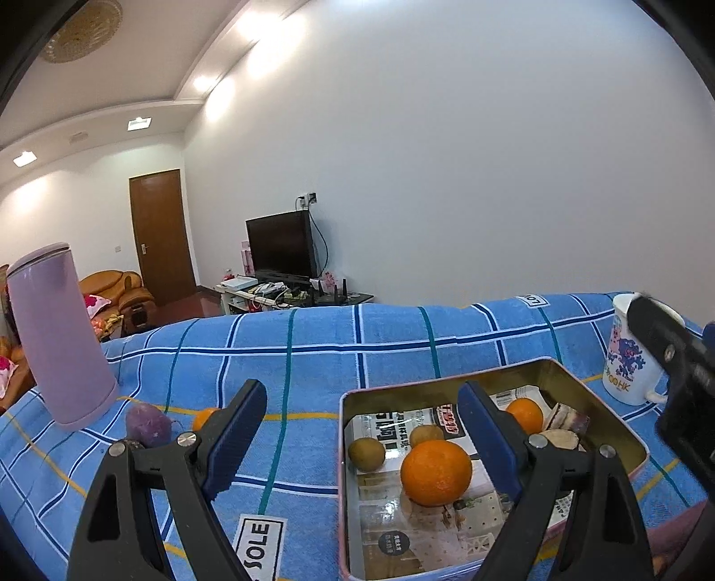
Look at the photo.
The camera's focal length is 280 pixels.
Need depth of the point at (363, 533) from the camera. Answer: 129 millimeters.
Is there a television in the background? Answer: Yes, there is.
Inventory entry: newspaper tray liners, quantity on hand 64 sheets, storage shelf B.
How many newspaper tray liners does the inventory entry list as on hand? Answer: The entry lists 64 sheets on hand.
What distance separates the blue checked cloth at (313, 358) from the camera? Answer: 289 millimeters.
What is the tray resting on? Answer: It is resting on a surface covered with a blue checked cloth.
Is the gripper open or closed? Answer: The gripper is open.
